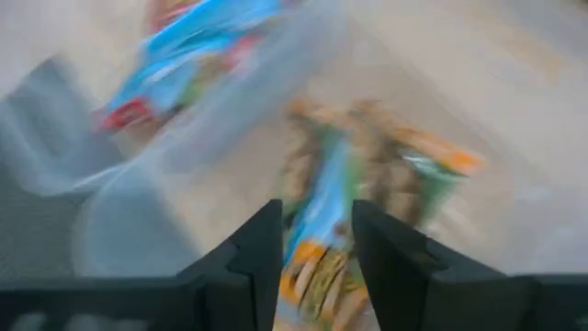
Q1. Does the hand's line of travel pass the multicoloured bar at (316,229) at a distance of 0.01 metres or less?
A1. No.

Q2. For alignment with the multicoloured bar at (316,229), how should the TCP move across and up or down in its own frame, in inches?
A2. 0.1 right, 1.3 down

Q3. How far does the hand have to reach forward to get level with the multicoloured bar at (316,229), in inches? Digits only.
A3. 1.6

